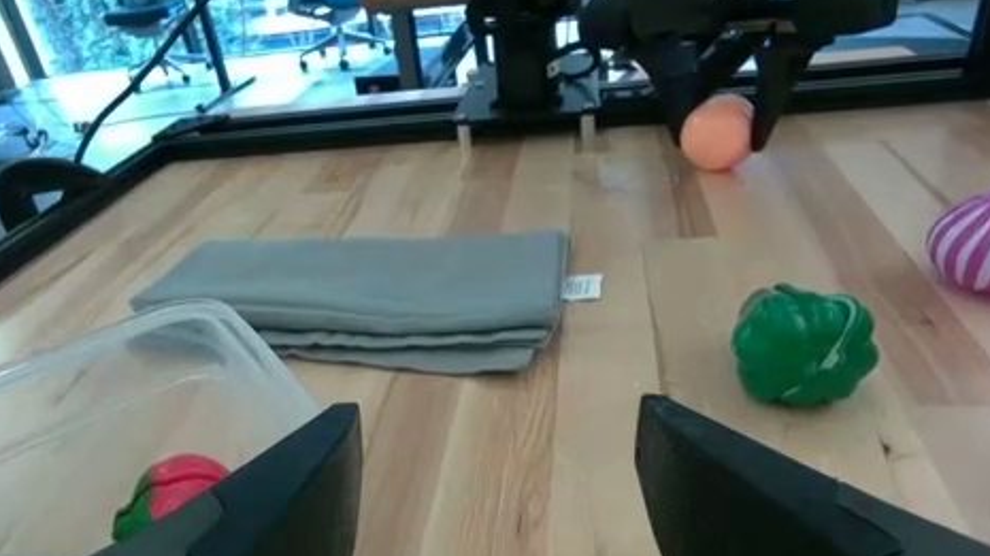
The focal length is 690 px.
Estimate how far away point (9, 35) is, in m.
4.010
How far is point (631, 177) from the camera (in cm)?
50.6
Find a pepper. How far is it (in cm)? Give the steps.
Pixel: (803, 346)
Edge pixels: (795, 404), (814, 293)
Apparent size = sqrt((814 - 795)**2 + (404 - 293)**2) = 113 px
Real size ~ 4.5 cm
Distance = focal length * real size / apparent size = 690 * 4.5 / 113 = 27.5 cm
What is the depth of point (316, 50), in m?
3.691
